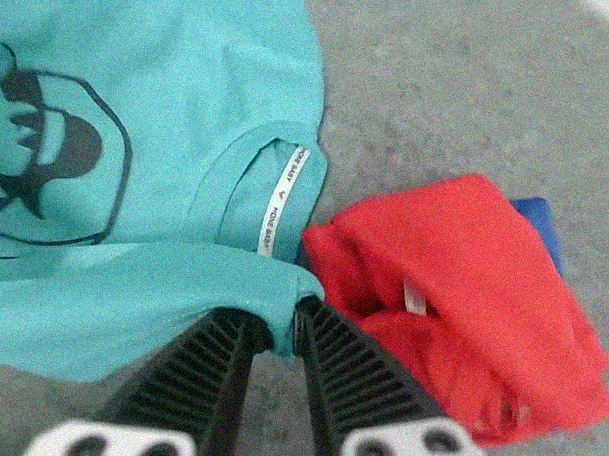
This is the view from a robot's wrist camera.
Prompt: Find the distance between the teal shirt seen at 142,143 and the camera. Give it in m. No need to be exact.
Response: 0.25 metres

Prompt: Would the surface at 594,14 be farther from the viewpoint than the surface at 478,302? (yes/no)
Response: yes

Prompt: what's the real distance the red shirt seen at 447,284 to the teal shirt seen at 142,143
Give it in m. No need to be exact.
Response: 0.19 metres

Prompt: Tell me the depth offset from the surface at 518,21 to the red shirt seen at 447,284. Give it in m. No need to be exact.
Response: -0.15 metres

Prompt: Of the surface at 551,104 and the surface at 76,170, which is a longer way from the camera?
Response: the surface at 551,104

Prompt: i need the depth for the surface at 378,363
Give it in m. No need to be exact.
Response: 0.10 metres

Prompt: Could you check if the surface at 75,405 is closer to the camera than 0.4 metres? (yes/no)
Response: yes

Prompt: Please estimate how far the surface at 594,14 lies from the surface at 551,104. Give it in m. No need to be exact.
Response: 0.14 metres

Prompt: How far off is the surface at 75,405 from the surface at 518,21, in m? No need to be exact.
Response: 0.46 metres

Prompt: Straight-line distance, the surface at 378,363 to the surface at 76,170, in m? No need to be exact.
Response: 0.21 metres

